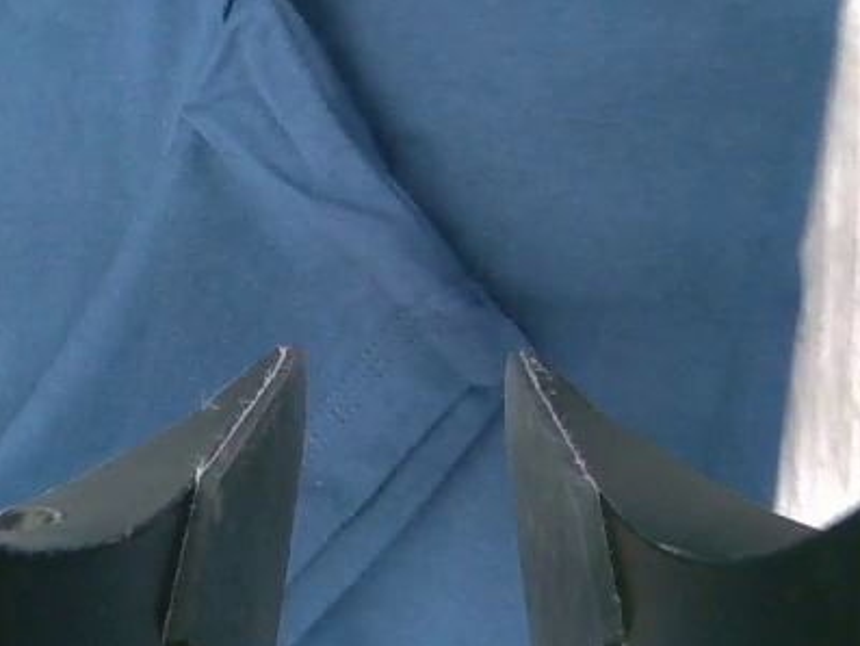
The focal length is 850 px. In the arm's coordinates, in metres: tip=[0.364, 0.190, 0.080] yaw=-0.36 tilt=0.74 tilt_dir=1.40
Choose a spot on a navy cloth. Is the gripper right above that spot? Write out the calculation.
Navy cloth: at (410, 68)
Where the gripper would land: (445, 311)
Offset right in the image ≈ -0.010 m
Offset up in the image ≈ 0.058 m
Image right, in the arm's axes = (cos(yaw), sin(yaw)) = (cos(-0.36), sin(-0.36)) = (0.936, -0.352)
Image up, in the arm's axes = (-sin(yaw), cos(yaw)) = (0.352, 0.936)
Move = offset right * image right + offset up * image up = -0.010 * (0.936, -0.352) + 0.058 * (0.352, 0.936) = (0.011, 0.058) m
Goal = tip + move = (0.364, 0.190) + (0.011, 0.058) = (0.375, 0.248) m
Length of the move = sqrt(0.011^2 + 0.058^2) = 0.059 m
Lined up (within 0.02 m)? 0.059 >= 0.02, so no
